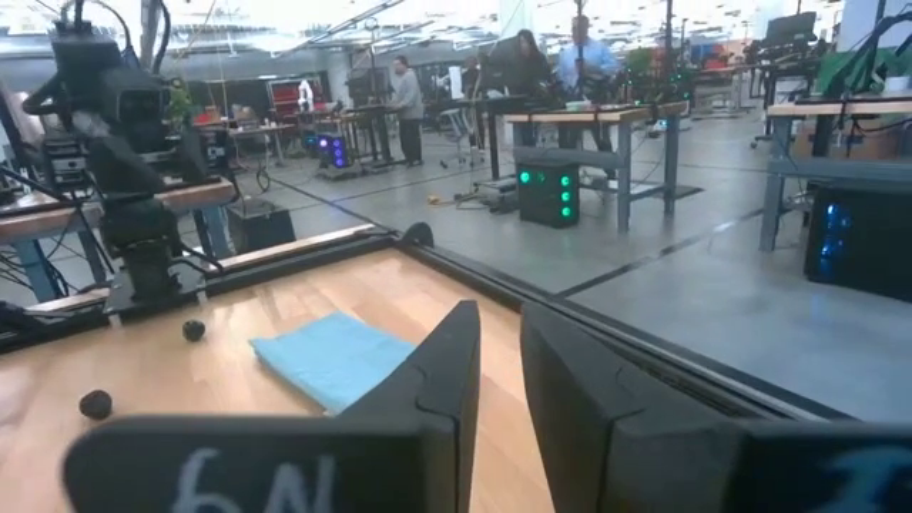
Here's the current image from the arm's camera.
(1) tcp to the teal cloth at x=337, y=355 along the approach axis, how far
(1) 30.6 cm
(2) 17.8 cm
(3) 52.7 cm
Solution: (1)
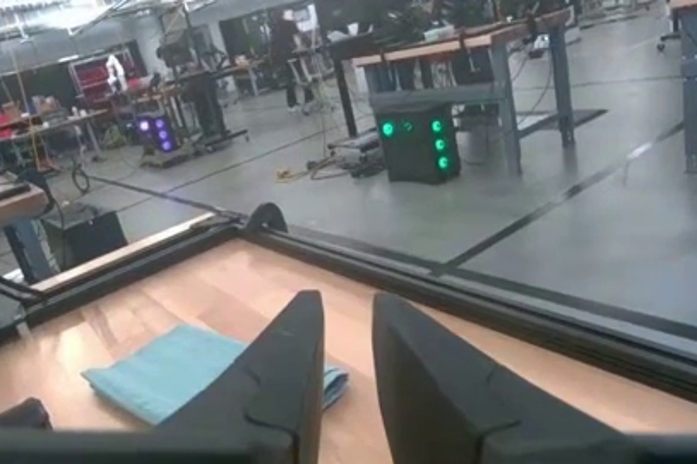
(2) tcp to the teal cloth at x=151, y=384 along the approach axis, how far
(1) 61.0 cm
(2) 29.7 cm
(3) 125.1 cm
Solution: (2)
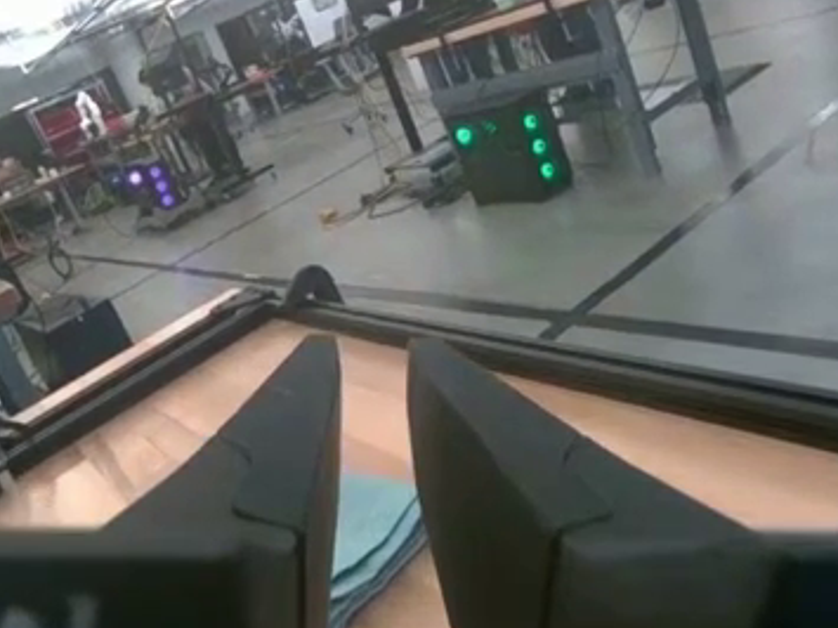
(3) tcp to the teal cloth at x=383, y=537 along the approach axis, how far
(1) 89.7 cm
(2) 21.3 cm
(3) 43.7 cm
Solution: (2)
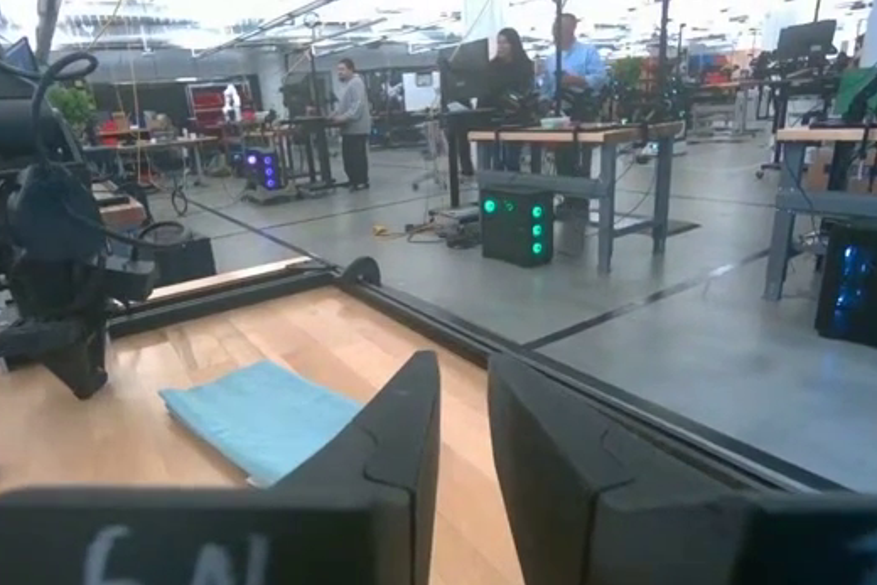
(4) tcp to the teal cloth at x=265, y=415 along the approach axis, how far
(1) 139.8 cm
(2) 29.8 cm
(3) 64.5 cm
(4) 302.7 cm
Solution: (2)
